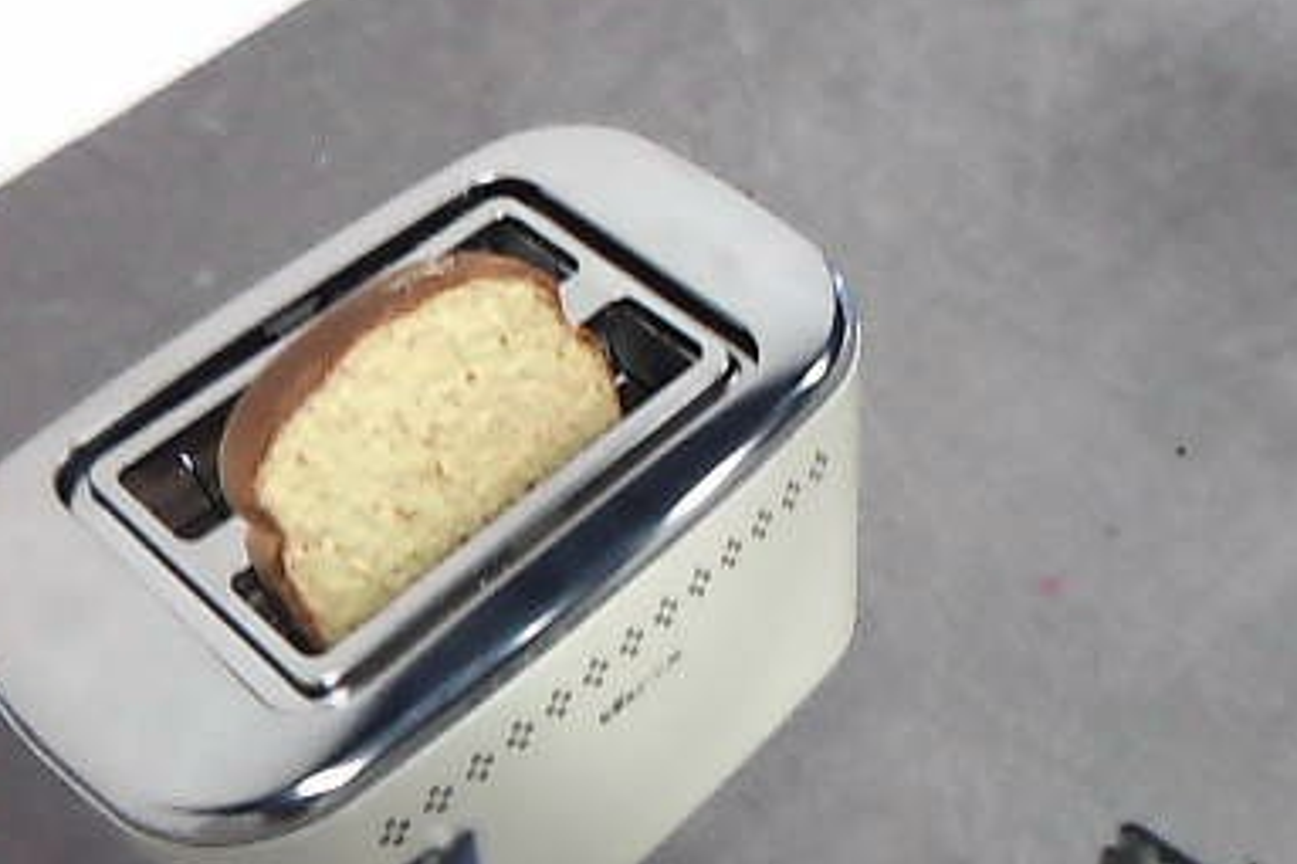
Prompt: Measure the width of the bread at [441, 391] from the image. Report lengths in mm.
Response: about 67 mm

Prompt: Planning a pinch grasp: is the toaster at [553, 696] narrower than the 200 mm finger gap?
Response: no

Prompt: Can u tell how long the bread at [441, 391] is
Report lengths in mm.
Response: about 100 mm

